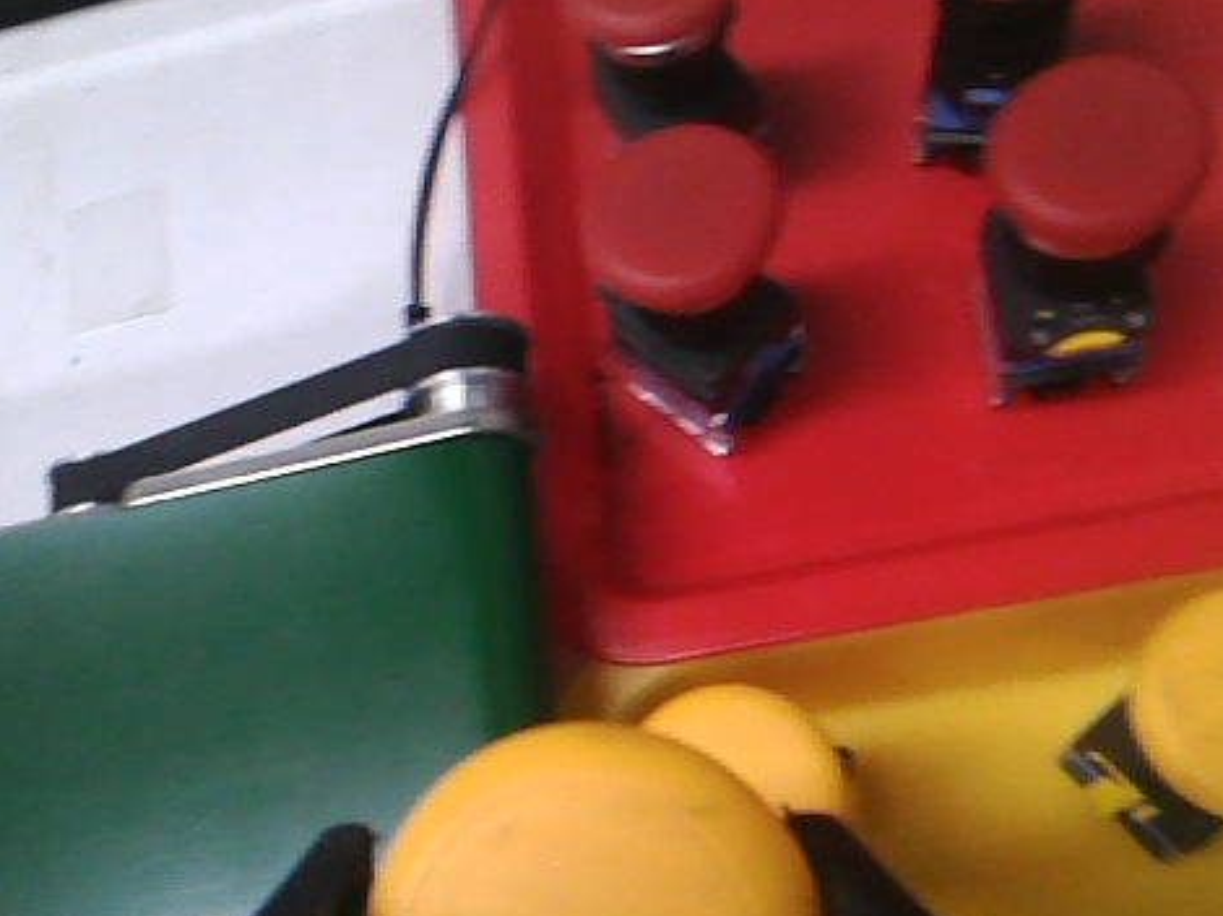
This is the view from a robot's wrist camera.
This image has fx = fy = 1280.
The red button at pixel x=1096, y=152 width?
About 3.6 centimetres.
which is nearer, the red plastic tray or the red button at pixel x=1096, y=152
The red button.
